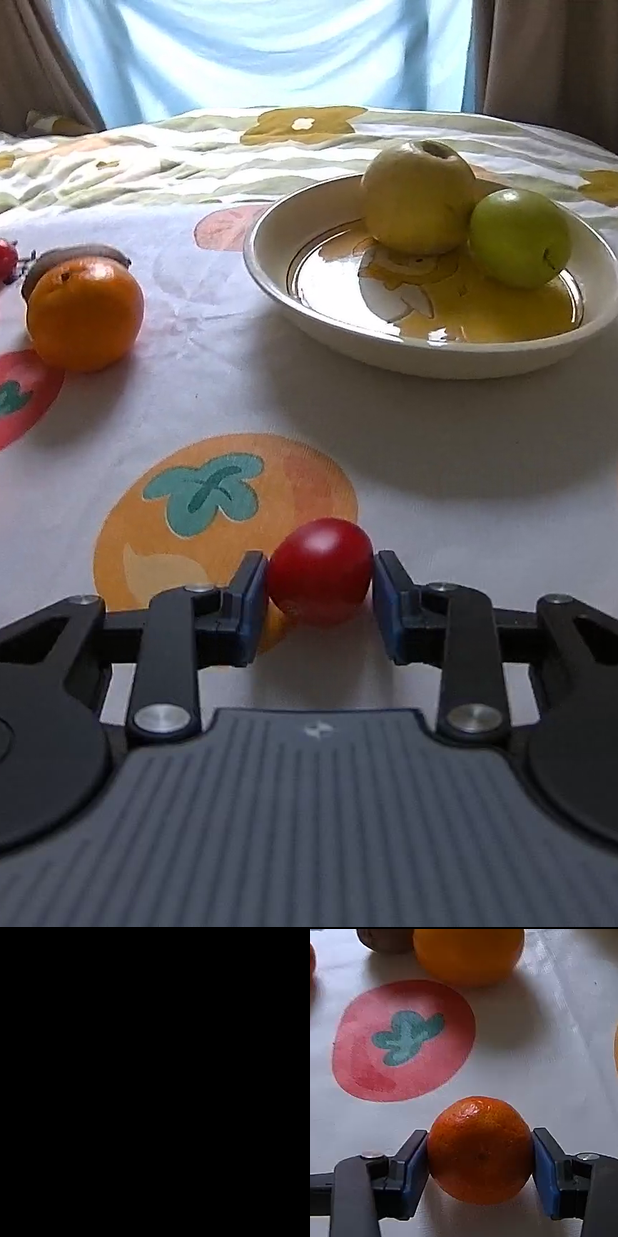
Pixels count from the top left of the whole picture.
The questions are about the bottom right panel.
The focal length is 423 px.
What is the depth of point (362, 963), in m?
0.262
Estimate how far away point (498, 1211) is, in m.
0.156
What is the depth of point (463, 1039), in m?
0.215
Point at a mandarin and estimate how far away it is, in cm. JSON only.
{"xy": [480, 1151], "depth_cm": 13.0}
